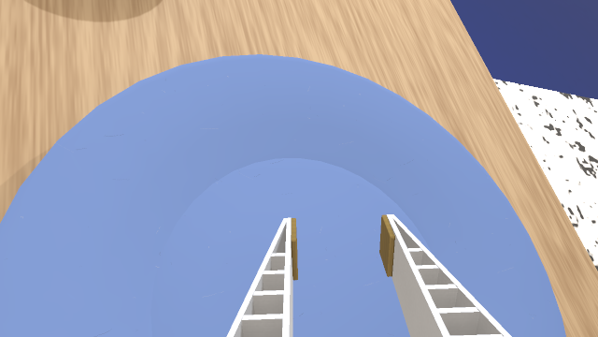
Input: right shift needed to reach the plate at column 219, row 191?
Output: no
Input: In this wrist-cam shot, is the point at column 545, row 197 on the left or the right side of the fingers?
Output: right
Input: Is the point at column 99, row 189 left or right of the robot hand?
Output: left
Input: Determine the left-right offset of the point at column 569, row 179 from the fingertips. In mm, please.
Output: right by 188 millimeters
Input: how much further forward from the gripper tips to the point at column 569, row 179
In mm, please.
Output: about 141 millimeters
